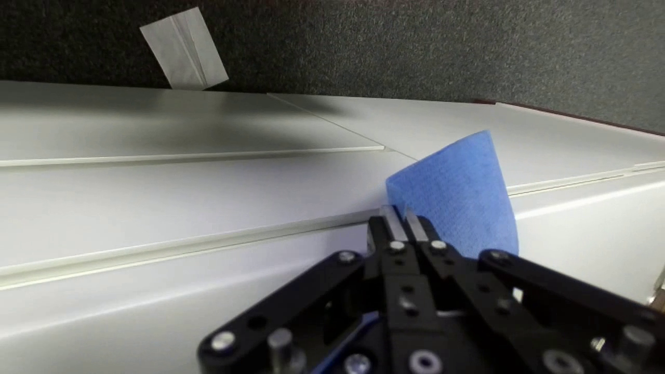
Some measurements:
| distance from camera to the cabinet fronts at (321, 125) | 25.8 inches |
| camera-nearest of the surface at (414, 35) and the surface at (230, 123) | the surface at (230, 123) |
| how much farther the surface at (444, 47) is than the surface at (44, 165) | 42.2 inches |
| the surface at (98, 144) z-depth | 15.9 inches |
